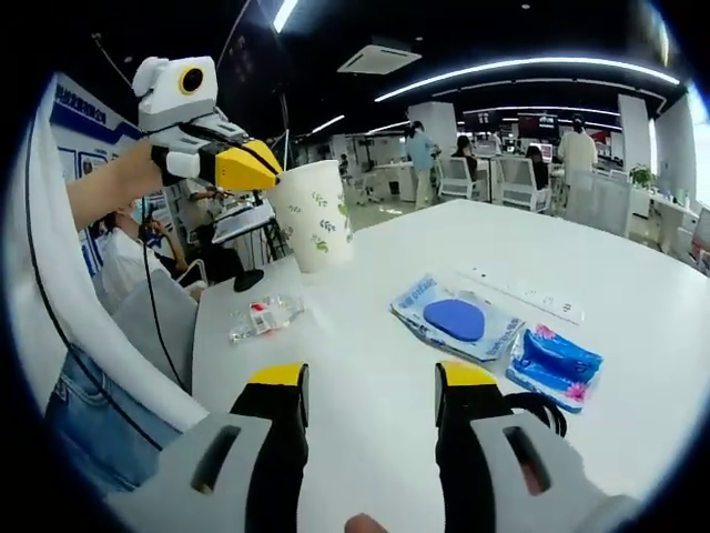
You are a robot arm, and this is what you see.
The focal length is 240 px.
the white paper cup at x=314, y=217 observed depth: 17 centimetres
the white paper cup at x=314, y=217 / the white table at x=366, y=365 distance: 23 centimetres
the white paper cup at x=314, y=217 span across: 5 centimetres
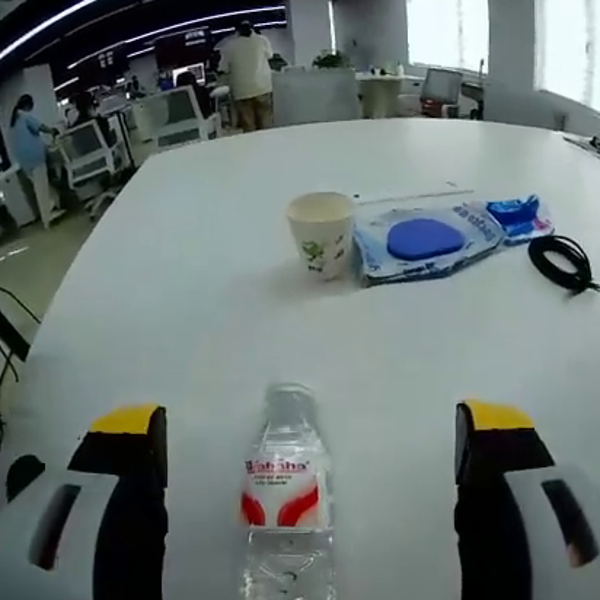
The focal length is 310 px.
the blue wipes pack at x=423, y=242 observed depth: 37 centimetres
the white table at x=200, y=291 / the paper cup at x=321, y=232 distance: 16 centimetres
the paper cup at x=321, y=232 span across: 6 centimetres
